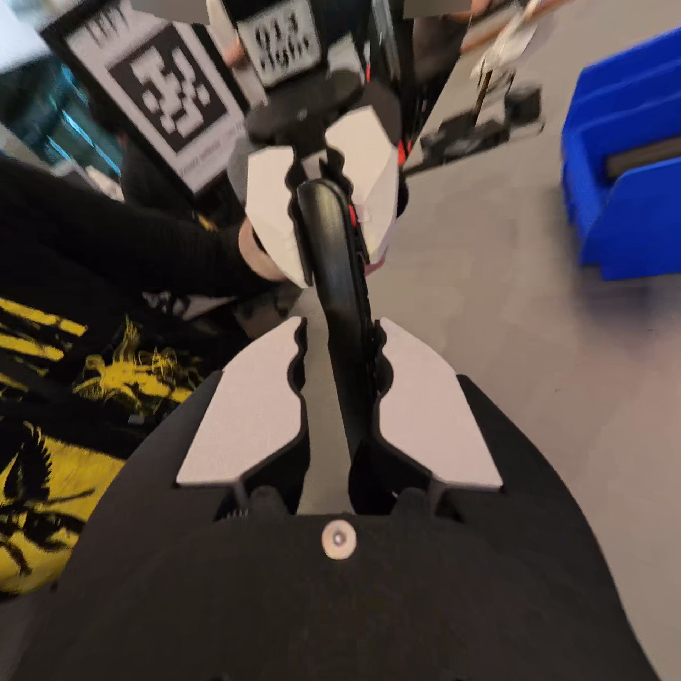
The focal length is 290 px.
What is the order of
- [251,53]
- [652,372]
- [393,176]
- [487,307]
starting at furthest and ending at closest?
[487,307]
[652,372]
[251,53]
[393,176]

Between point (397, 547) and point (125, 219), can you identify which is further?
point (125, 219)

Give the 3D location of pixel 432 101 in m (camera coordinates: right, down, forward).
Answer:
(0.563, -1.464, 1.754)

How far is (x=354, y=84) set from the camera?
0.156 m

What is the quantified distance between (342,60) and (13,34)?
3.456 metres

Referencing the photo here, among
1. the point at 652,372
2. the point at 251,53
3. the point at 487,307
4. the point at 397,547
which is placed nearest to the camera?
the point at 397,547

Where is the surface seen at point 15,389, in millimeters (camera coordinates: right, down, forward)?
(-301, 46, 265)

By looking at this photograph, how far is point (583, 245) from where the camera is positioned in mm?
224

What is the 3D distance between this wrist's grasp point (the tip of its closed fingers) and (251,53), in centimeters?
16.3

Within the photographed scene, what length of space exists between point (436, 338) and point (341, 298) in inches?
7.86

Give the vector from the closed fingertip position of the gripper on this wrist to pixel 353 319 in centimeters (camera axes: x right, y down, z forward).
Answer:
(0.5, 0.0, -2.6)

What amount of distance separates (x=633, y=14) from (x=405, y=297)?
1.085 metres

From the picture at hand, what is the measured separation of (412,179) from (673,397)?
50.5 cm

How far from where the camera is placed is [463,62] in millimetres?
1197

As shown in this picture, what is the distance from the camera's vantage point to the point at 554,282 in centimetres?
26.6

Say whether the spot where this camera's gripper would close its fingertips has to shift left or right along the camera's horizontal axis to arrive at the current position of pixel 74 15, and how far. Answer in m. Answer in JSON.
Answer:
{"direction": "left", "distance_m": 0.429}

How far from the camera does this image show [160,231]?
1.346 feet

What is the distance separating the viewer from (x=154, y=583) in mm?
44

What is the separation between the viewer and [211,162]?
650mm

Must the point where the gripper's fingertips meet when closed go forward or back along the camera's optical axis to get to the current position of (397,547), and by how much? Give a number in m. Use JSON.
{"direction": "back", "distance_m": 0.096}

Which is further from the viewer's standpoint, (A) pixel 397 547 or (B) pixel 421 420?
(B) pixel 421 420

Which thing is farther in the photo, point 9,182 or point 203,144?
point 203,144

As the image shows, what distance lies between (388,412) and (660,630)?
0.180 metres

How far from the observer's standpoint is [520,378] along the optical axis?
22.7cm

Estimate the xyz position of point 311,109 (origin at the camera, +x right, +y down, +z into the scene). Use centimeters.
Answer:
(-1.6, -12.6, 15.5)

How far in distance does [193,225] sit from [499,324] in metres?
0.466

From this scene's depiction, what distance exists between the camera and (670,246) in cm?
20.6
